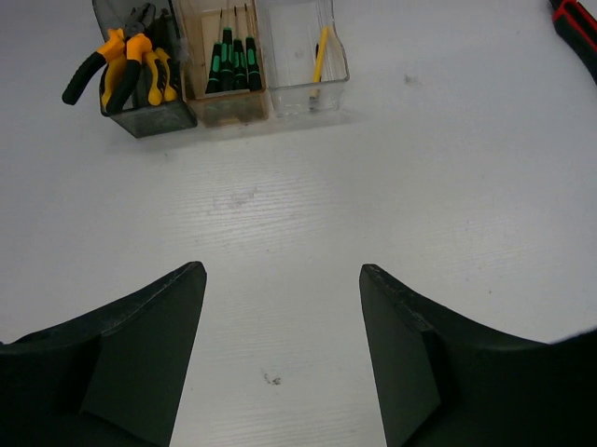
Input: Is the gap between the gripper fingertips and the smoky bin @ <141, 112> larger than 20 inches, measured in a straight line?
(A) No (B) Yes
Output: A
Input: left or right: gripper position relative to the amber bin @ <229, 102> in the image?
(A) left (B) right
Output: B
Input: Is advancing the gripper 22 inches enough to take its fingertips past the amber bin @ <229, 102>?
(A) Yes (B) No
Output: A
